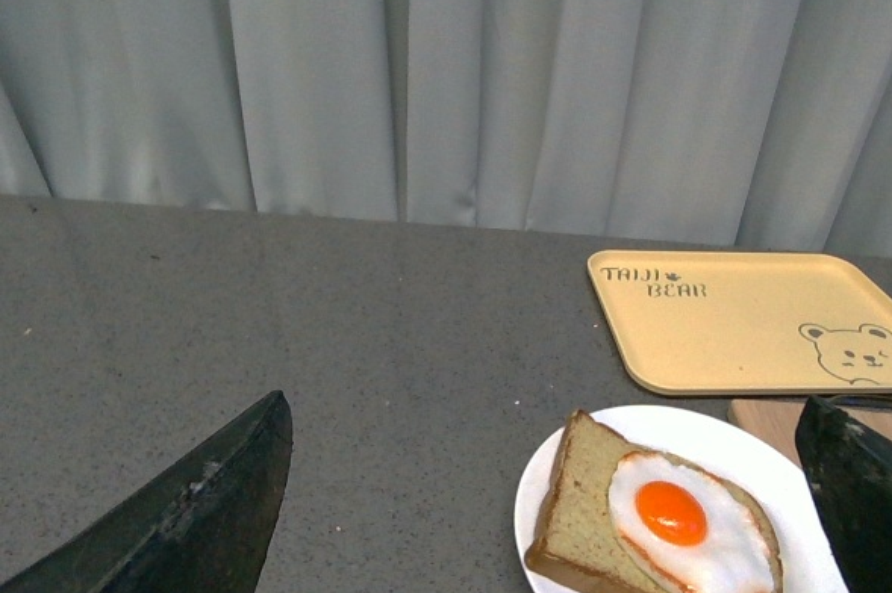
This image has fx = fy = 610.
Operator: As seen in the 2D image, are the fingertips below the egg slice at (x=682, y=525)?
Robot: no
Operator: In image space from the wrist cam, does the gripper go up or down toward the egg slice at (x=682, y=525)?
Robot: down
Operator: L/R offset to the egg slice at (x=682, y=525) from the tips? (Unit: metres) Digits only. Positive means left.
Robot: -0.102
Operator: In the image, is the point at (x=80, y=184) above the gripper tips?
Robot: yes
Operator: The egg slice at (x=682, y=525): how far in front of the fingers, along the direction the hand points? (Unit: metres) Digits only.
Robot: 0.153
